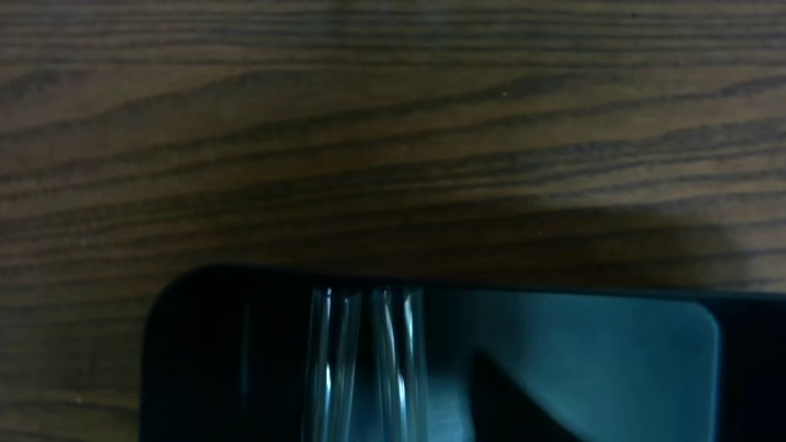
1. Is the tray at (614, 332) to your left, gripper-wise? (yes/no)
No
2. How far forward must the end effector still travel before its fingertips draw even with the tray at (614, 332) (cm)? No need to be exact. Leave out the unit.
4
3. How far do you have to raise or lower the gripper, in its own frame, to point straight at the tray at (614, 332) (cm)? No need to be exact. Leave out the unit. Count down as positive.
2
